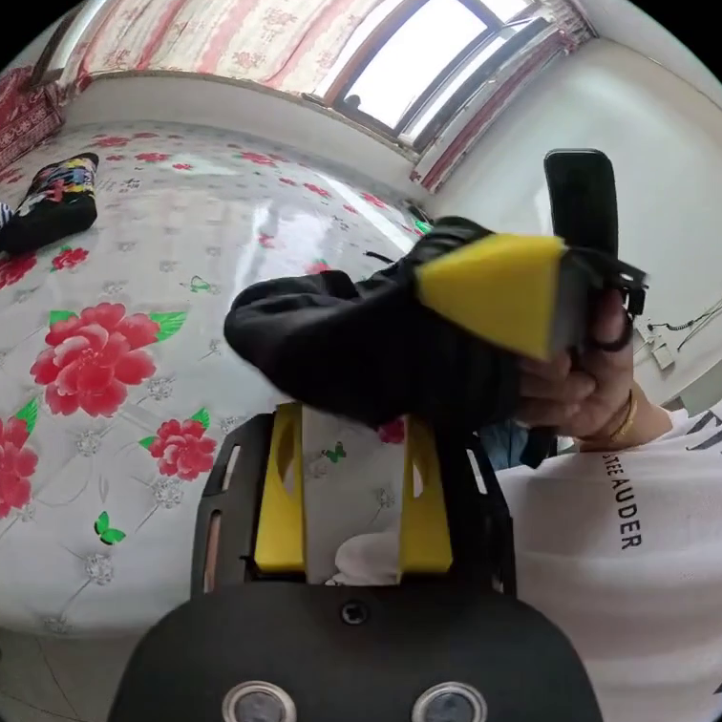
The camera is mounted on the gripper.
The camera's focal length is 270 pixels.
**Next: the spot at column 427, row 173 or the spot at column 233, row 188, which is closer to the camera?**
the spot at column 233, row 188

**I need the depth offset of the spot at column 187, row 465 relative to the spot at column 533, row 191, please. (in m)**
approx. -0.982 meters

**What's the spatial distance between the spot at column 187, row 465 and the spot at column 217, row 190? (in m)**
approx. 0.767 meters

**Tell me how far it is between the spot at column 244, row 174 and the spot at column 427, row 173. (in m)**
approx. 1.244 meters

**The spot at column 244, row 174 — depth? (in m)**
approx. 0.804 meters

